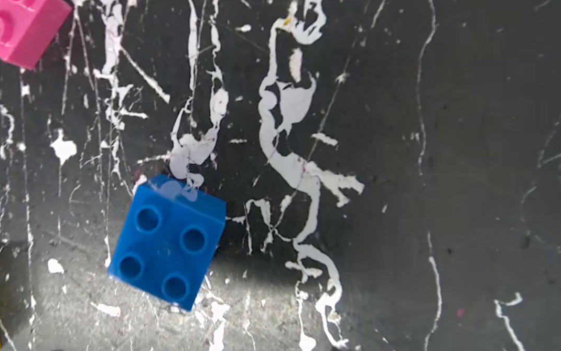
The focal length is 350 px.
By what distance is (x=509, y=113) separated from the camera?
166mm

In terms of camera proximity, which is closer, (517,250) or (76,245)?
(76,245)

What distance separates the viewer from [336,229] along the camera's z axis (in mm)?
161

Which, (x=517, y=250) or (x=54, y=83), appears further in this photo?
(x=517, y=250)

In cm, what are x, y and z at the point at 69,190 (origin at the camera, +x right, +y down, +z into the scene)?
(-9.6, 0.7, 14.3)

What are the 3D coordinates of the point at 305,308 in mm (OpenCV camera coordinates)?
(9, 55, 163)

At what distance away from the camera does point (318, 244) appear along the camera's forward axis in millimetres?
161

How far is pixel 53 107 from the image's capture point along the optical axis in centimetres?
13.9

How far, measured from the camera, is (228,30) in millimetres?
147

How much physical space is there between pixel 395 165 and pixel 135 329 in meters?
0.13

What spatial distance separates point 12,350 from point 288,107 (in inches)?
6.59

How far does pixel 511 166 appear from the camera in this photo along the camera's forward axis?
16.9 cm

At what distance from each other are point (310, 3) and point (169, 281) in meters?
0.12

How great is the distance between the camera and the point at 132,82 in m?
0.14

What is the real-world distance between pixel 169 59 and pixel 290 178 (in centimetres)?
7.1

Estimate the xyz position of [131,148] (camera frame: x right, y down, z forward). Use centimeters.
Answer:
(-6.6, -1.1, 14.6)

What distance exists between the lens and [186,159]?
0.491ft

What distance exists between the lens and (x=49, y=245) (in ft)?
0.47

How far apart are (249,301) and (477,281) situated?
0.316 feet

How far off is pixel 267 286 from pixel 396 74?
100 mm
